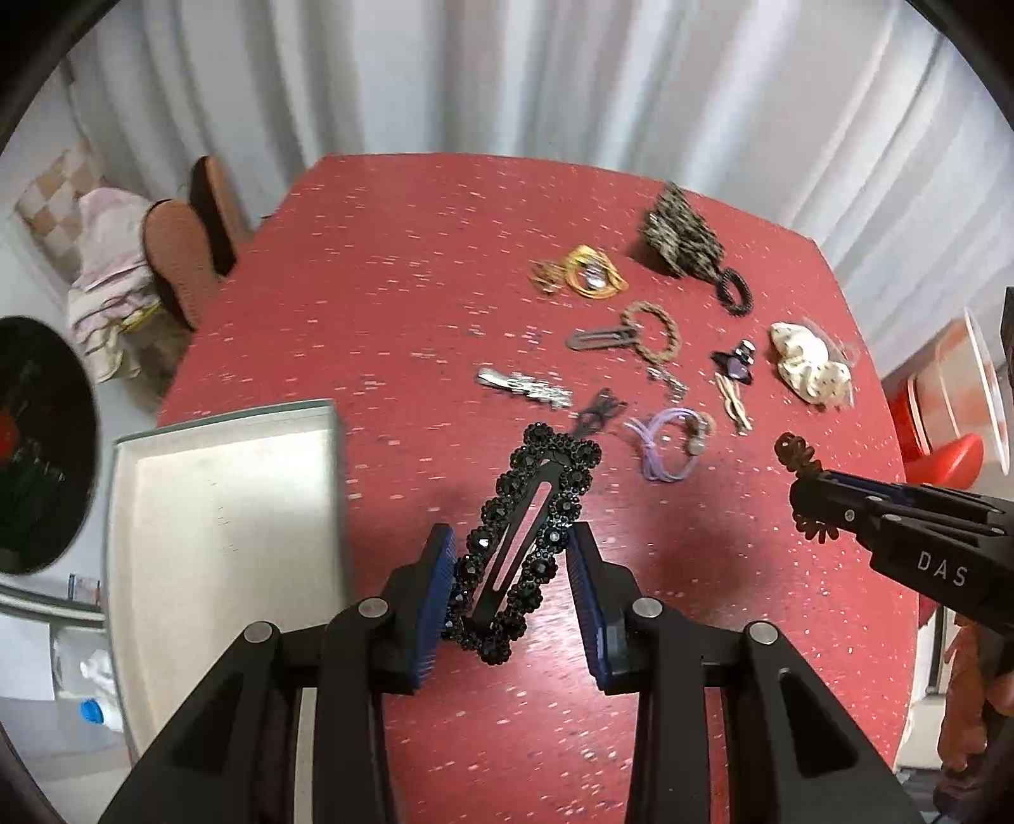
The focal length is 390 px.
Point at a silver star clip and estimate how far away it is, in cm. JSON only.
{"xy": [526, 387], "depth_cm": 26.7}
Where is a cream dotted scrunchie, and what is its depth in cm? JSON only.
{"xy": [810, 367], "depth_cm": 27.6}
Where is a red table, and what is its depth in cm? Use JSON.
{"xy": [393, 298], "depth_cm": 30.1}
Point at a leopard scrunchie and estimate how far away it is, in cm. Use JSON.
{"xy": [681, 238], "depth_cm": 32.4}
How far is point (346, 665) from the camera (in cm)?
5.7
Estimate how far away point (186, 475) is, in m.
0.220
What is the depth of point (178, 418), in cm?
24.0
